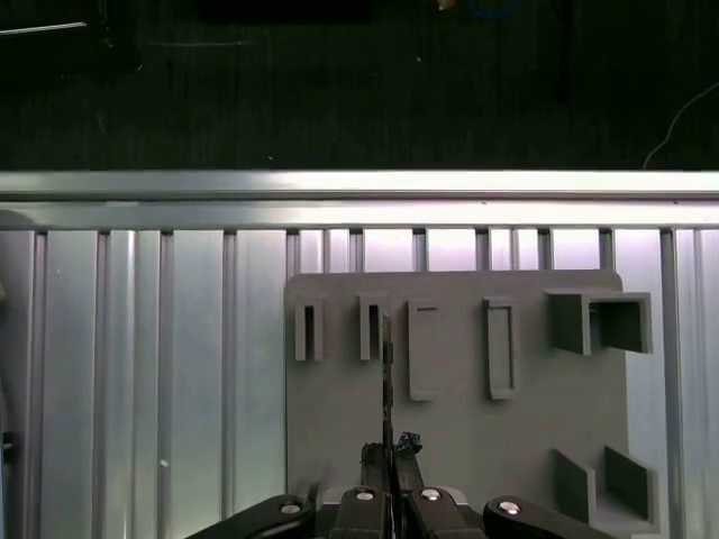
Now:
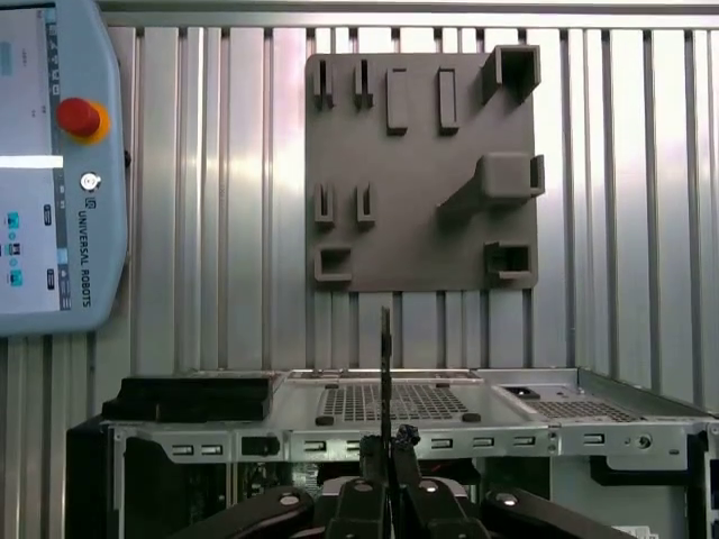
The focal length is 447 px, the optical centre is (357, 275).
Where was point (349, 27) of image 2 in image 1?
[350, 228]
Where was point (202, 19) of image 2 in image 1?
[133, 218]
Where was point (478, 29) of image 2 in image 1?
[540, 229]
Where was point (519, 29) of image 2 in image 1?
[601, 229]
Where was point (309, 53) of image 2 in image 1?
[291, 268]
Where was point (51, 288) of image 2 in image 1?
out of view
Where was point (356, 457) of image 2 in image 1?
out of view
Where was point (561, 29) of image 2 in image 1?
[662, 229]
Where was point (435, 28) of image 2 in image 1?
[477, 228]
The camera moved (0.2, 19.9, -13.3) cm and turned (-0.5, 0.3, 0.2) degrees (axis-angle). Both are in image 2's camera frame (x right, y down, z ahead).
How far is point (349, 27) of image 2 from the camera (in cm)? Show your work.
In image 1: (350, 228)
Lens distortion: small
With the camera's turn undone = (350, 228) rotated by (0.5, -0.3, -0.2) degrees = (347, 224)
Disparity in y = 224 - 27 = 197 px
Pixels from centre = 224 - 275 = -51 px
Depth = (focal length · move down - pixels from centre · move ahead) / disparity = (447 · 19.9 - (-51) · (-13.3)) / 197 = (8895.3 - 678.3) / 197 = 8217 / 197 = 41.7 cm
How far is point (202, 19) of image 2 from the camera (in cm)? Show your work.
In image 1: (133, 218)
Lens distortion: small
With the camera's turn undone = (133, 218) rotated by (0.5, -0.3, -0.2) degrees = (130, 215)
Disparity in y = 215 - 19 = 196 px
Pixels from centre = 215 - 275 = -60 px
Depth = (focal length · move down - pixels from centre · move ahead) / disparity = (447 · 19.9 - (-60) · (-13.3)) / 196 = (8895.3 - 798) / 196 = 8097.3 / 196 = 41.3 cm
